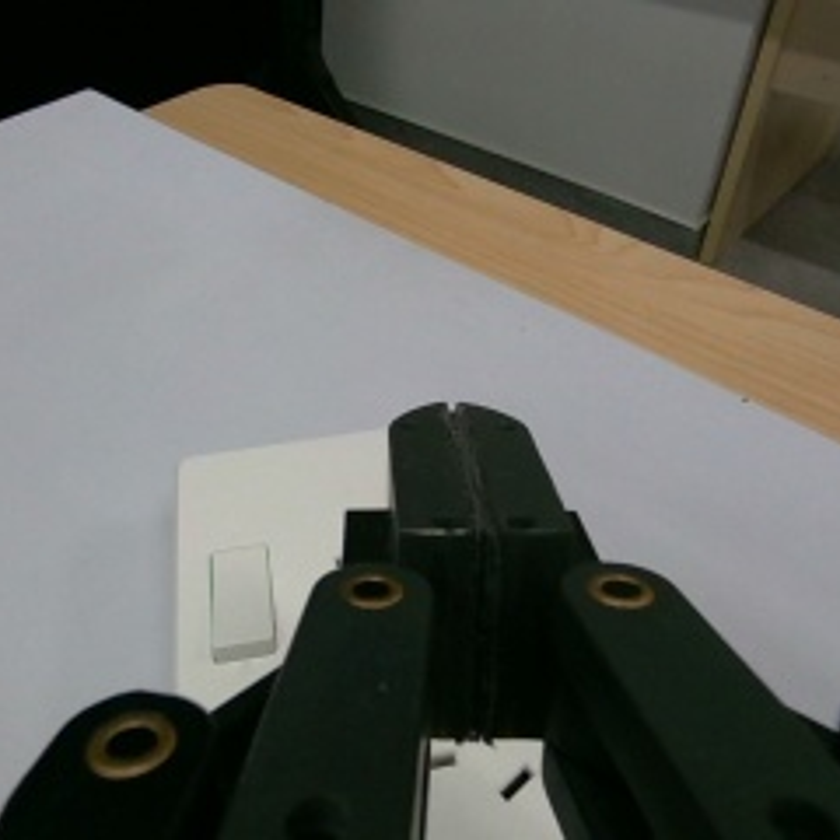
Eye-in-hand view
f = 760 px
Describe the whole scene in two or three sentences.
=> A black gripper with closed jaws reaches over a white switch and socket plate lying on a pale sheet. The sheet covers most of a light wooden table. Behind the table are a grey panel and part of a wooden shelf or cabinet.
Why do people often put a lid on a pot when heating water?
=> A lid keeps heat in, so the water boils sooner.
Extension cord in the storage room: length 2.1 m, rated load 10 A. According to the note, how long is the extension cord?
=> 2.1 m
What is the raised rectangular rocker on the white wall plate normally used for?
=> Turning power on or off
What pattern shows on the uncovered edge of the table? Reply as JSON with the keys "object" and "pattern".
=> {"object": "table edge", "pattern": "wood grain"}
Does the rocker switch seen at (239, 600) measure wider than 1 inch across?
=> no
